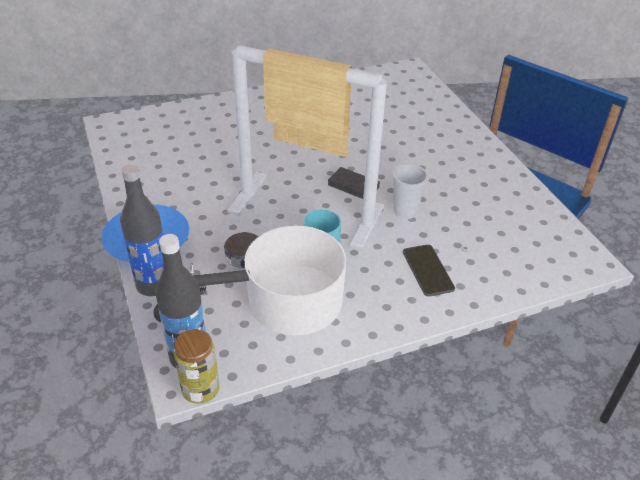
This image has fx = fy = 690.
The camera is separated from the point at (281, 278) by 1.5 m.
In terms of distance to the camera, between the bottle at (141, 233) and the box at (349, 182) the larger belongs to the box.
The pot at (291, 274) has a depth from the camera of 1.5 m.
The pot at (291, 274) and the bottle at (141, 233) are 0.3 m apart.
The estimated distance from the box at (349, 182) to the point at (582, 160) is 1.1 m.
